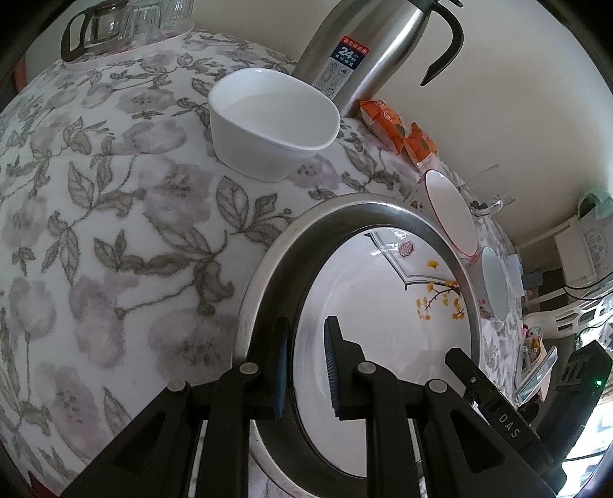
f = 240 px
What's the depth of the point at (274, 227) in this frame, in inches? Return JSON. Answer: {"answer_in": 7.4}
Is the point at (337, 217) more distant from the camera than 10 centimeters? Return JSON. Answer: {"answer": true}
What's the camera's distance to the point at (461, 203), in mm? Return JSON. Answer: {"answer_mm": 260}
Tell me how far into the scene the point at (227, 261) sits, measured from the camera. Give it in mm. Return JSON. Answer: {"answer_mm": 164}
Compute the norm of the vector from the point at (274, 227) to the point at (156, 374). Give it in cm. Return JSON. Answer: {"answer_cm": 14.3}
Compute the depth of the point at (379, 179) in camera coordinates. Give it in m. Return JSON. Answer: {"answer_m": 0.274}
